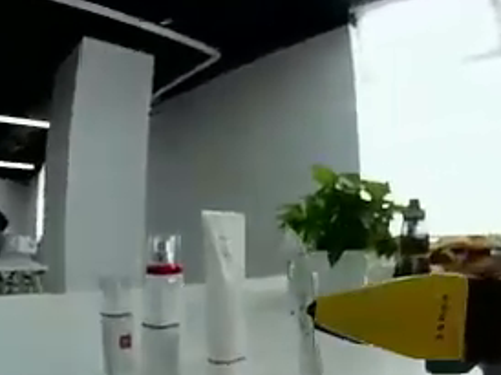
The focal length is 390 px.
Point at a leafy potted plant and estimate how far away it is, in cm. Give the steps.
Location: (342, 220)
Opposite edges: (304, 248), (389, 197)
Apparent span = √((389 − 304)² + (248 − 197)²) = 99 px
True span ≈ 27.3 cm
Depth = focal length × true span ÷ apparent span = 390 × 27.3 ÷ 99 = 107.5 cm
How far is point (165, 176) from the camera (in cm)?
401.8
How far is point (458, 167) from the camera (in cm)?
206.8
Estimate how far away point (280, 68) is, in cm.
300.7
